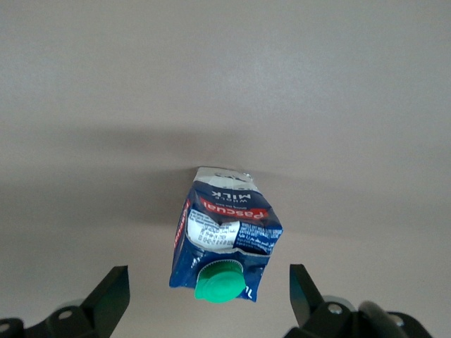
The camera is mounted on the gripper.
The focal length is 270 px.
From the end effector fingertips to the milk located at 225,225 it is 2.9 cm.
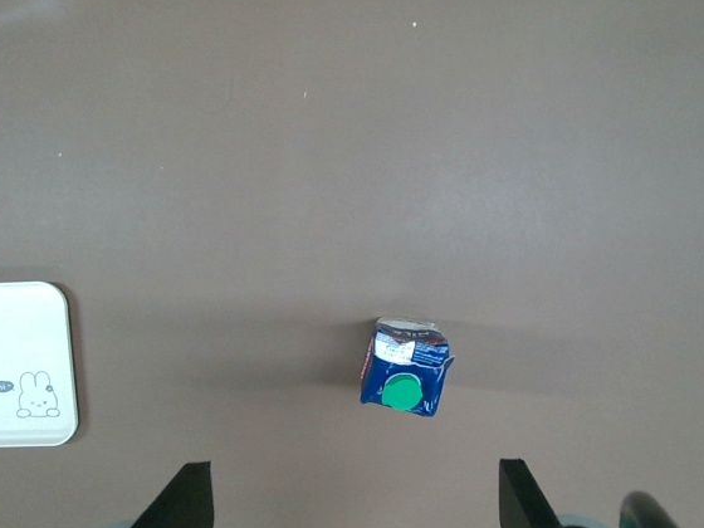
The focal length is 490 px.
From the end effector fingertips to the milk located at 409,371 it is 25.7 cm.
